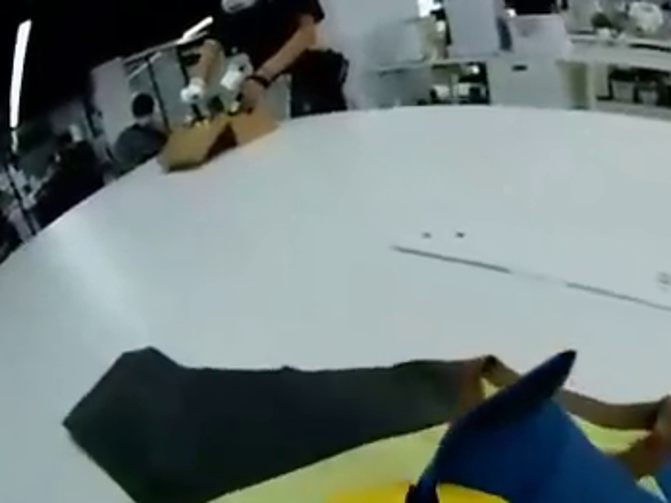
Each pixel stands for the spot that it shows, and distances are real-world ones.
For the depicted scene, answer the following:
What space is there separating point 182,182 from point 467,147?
0.719 m

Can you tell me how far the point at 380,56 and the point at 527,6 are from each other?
206.4 cm

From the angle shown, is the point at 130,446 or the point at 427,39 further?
the point at 427,39

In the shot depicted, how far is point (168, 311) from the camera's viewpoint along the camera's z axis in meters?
0.433

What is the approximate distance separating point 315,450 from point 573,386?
6.47 inches

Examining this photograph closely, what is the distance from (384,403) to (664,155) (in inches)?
22.39

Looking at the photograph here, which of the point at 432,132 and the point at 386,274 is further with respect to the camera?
the point at 432,132

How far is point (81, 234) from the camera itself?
0.951 m

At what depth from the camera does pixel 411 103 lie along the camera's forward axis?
2838mm

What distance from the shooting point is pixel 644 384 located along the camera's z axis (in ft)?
0.614

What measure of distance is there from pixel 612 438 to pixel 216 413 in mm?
260

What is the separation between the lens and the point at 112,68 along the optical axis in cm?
469.6

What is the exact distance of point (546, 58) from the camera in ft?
5.752

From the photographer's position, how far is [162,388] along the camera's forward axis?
1.023 ft

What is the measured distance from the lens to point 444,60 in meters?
2.187

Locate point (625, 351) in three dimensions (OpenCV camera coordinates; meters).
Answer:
(0.189, 0.064, 0.214)

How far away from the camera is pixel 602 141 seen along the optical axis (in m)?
0.549

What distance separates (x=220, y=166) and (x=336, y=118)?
0.366 m

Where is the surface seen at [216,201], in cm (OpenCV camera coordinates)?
(-22.3, -9.5, 74.0)

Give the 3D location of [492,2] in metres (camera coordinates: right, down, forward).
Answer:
(0.780, -1.406, 1.837)

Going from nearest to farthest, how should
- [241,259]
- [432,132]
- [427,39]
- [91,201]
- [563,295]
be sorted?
[563,295], [241,259], [432,132], [91,201], [427,39]

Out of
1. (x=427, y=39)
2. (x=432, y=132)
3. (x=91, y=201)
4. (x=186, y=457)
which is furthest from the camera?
(x=427, y=39)

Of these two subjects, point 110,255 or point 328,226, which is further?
point 110,255
